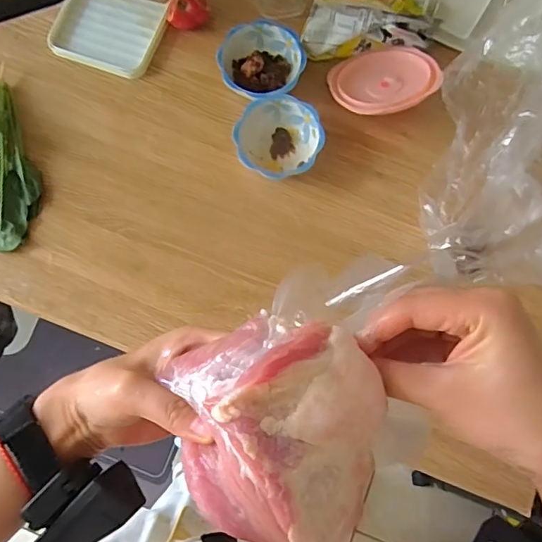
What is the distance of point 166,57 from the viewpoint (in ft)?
2.227

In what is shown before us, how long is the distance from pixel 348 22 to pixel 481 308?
506 millimetres

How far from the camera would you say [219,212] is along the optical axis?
60.8 centimetres

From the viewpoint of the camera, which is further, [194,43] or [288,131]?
[194,43]

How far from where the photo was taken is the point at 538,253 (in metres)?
0.551

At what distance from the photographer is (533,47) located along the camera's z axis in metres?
0.566

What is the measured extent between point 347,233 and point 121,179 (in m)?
0.292

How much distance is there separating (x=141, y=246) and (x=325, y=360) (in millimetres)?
412

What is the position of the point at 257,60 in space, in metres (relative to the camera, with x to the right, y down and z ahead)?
(-0.016, -0.257, 0.621)

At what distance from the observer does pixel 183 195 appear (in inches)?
23.95

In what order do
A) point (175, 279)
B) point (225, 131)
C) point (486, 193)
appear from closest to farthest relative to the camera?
1. point (486, 193)
2. point (175, 279)
3. point (225, 131)

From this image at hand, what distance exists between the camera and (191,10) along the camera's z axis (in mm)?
640

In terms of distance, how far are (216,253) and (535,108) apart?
0.374m

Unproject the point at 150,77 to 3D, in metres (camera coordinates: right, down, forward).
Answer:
(-0.160, -0.255, 0.668)

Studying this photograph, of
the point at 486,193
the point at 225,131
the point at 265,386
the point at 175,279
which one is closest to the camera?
the point at 265,386

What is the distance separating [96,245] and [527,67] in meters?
0.538

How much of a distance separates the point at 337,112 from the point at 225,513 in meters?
0.542

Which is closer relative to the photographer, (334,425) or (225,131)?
(334,425)

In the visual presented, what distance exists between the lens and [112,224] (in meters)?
0.627

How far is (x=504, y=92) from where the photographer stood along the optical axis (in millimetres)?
572

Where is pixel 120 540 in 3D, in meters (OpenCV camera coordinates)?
(-0.153, 0.273, 0.487)

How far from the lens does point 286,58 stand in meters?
0.653

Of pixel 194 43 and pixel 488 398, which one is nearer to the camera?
pixel 488 398
